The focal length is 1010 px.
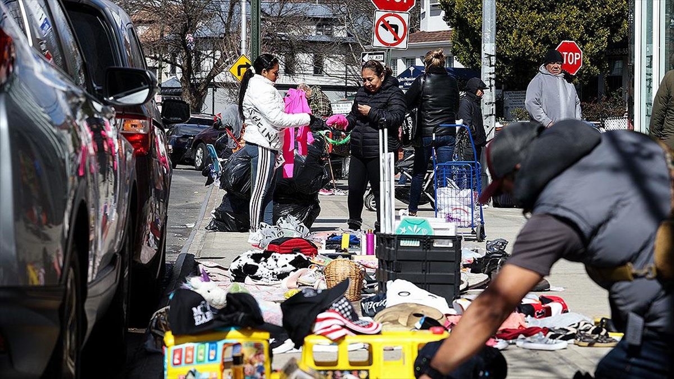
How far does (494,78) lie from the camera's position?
1667 centimetres

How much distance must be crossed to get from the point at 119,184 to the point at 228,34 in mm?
52045

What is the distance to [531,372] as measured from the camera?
5.10m

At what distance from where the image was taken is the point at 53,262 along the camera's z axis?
3.06 m

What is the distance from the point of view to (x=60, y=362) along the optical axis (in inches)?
130

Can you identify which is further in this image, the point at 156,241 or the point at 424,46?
the point at 424,46

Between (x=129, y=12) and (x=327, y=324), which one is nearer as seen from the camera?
(x=327, y=324)

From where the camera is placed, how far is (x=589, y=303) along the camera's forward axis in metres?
6.92

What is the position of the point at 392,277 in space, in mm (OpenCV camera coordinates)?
(372, 588, 6746)

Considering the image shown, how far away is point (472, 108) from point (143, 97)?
10187 millimetres

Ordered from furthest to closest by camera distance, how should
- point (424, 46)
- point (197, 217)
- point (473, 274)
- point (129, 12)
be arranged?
point (424, 46), point (129, 12), point (197, 217), point (473, 274)

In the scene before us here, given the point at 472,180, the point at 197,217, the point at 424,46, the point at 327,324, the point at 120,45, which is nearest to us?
the point at 327,324

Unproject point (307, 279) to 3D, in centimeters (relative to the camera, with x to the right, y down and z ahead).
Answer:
(-22, 68, 771)

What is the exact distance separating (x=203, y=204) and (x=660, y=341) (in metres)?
13.0

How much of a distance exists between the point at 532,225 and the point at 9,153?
160cm

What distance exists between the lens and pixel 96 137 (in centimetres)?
418

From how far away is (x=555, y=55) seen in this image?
11.1 m

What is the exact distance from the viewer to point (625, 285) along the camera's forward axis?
337 centimetres

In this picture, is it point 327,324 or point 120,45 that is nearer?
point 327,324

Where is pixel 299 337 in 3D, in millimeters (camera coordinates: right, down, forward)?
(-169, 669, 4586)

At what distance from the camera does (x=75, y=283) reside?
11.5 feet

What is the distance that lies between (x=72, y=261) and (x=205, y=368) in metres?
1.11

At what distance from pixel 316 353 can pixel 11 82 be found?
81.2 inches
